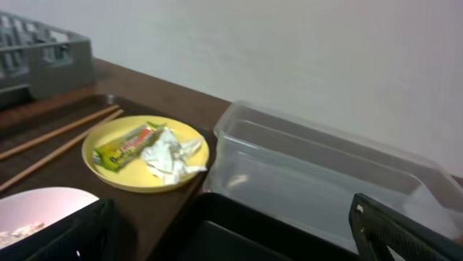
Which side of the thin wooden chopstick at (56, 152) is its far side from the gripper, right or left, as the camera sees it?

left

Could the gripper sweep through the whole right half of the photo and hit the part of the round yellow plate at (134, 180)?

no

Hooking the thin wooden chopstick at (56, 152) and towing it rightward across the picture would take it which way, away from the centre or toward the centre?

toward the centre

